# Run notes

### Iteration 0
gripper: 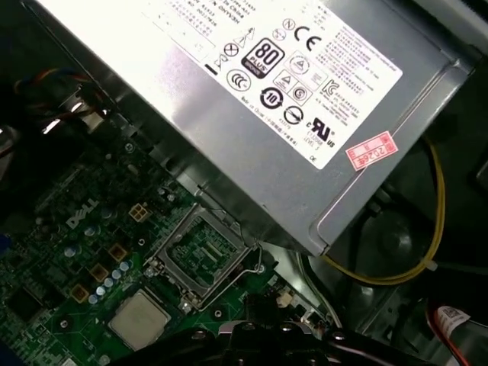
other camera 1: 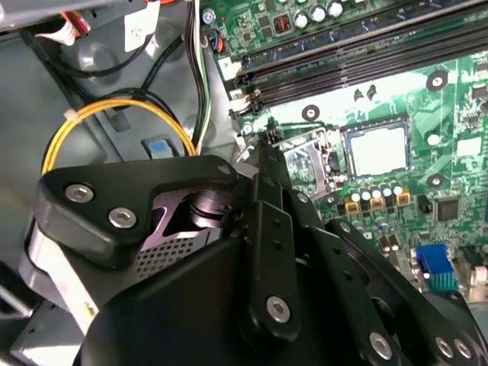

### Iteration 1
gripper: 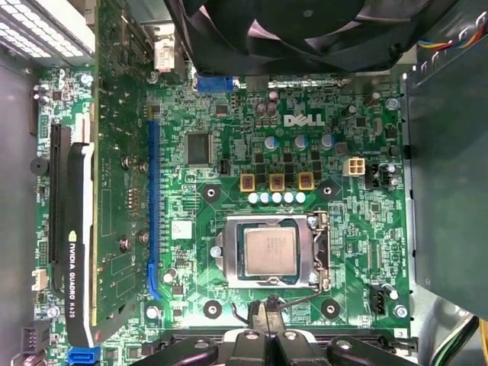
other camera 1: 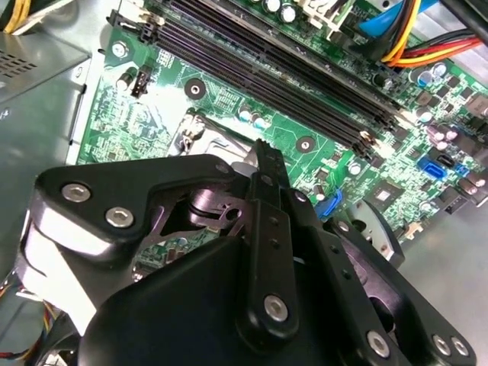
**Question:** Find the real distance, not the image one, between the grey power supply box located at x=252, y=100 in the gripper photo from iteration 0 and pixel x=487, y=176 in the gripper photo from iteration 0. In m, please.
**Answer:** 0.077 metres

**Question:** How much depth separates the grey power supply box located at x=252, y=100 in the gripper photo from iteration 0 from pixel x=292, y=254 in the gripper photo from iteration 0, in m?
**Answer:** 0.142 metres

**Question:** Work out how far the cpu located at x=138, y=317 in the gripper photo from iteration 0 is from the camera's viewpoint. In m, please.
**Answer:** 0.207 metres

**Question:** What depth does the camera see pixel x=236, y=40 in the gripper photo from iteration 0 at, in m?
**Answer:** 0.091 metres

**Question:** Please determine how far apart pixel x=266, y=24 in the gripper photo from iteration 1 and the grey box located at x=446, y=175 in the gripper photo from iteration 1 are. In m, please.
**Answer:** 0.128 metres

